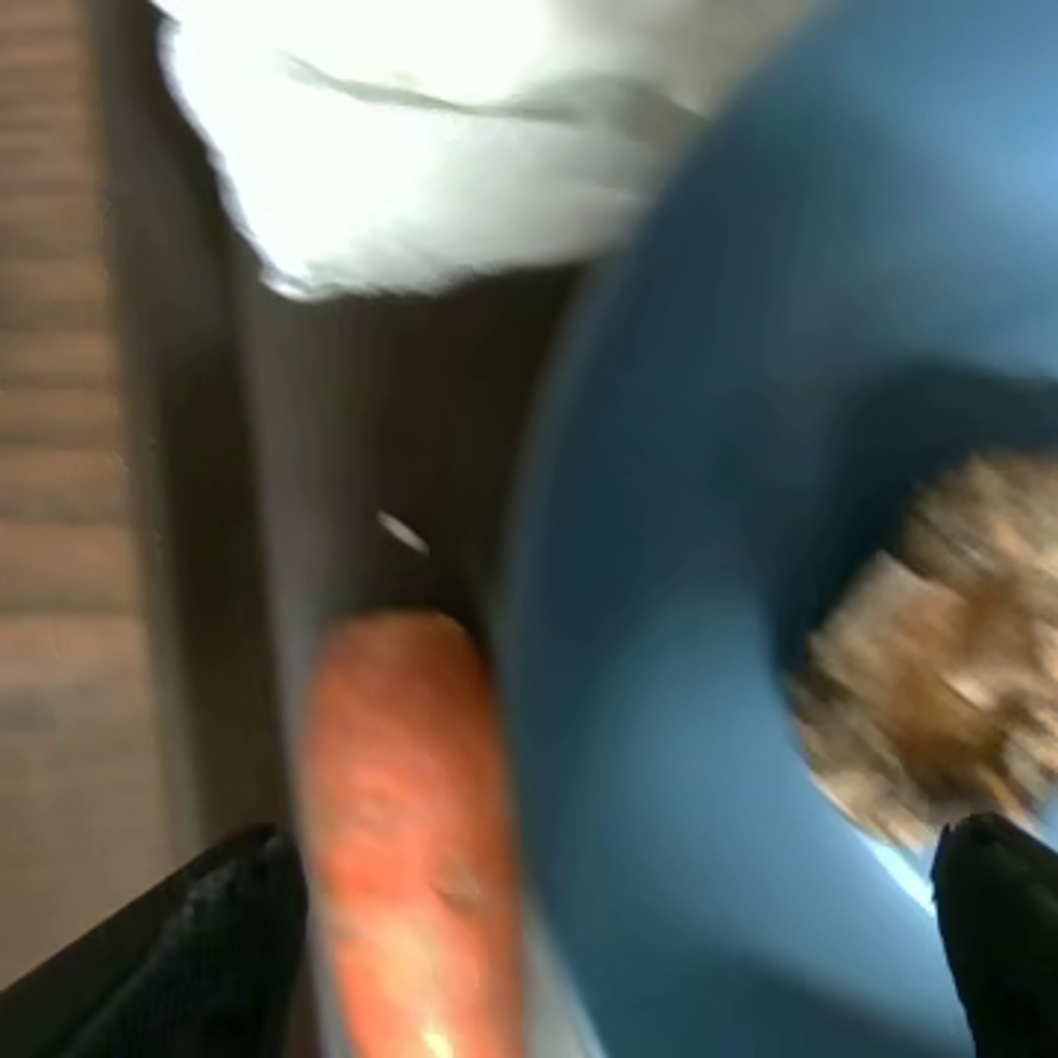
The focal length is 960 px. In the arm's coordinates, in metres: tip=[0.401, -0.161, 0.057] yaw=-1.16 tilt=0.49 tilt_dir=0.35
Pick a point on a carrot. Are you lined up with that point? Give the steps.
Carrot: at (412, 836)
Spot straight below the gripper: (605, 751)
Error right in the picture ≈ -0.026 m
Error up in the picture ≈ -0.007 m
Picture right, in the arm's axes = (cos(yaw), sin(yaw)) = (cos(-1.16), sin(-1.16)) = (0.399, -0.917)
Picture up, in the arm's axes = (-sin(yaw), cos(yaw)) = (0.917, 0.399)
Move = error right × picture right + error up × picture up = -0.026 × (0.399, -0.917) + (-0.007) × (0.917, 0.399) = (-0.017, 0.021) m
New position = tip + move = (0.401, -0.161) + (-0.017, 0.021) = (0.384, -0.140) m
Length of the move = √((-0.017)² + 0.021²) = 0.027 m
Lined up (within 0.02 m)? 0.027 ≥ 0.02, so no
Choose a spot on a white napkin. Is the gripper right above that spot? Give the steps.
White napkin: at (445, 133)
Spot straight below the gripper: (605, 751)
Error right in the picture ≈ -0.026 m
Error up in the picture ≈ 0.096 m
Picture right, in the arm's axes = (cos(yaw), sin(yaw)) = (cos(-1.16), sin(-1.16)) = (0.399, -0.917)
Picture up, in the arm's axes = (-sin(yaw), cos(yaw)) = (0.917, 0.399)
Move = error right × picture right + error up × picture up = -0.026 × (0.399, -0.917) + 0.096 × (0.917, 0.399) = (0.078, 0.062) m
New position = tip + move = (0.401, -0.161) + (0.078, 0.062) = (0.479, -0.099) m
Length of the move = √(0.078² + 0.062²) = 0.100 m
Lined up (within 0.02 m)? 0.100 ≥ 0.02, so no
